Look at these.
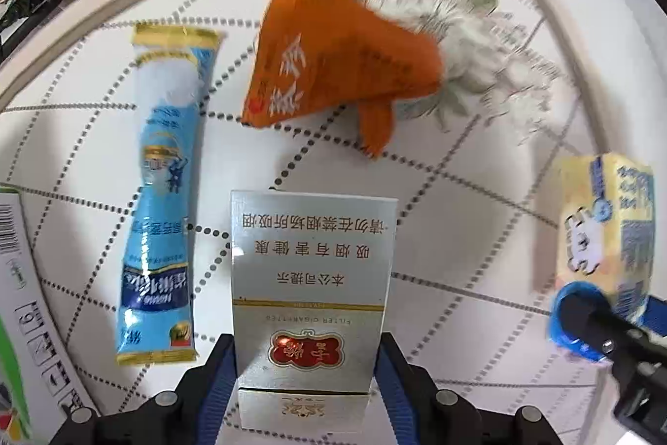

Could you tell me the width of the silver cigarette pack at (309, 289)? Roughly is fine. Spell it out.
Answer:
Five centimetres
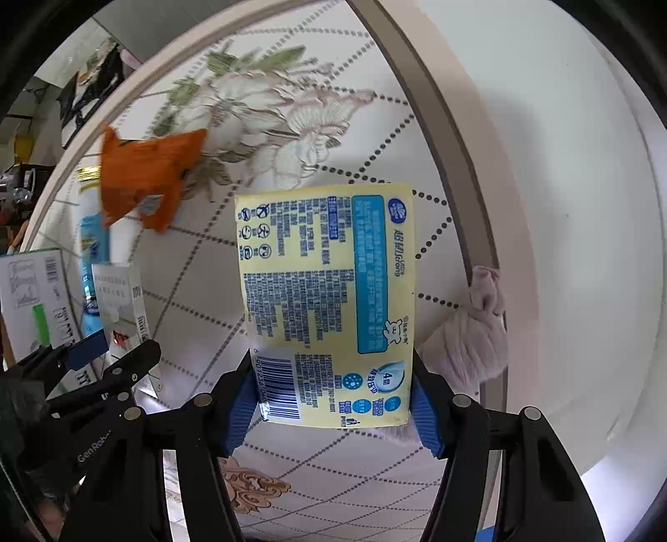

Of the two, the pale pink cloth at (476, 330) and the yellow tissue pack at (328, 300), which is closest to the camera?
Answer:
The yellow tissue pack
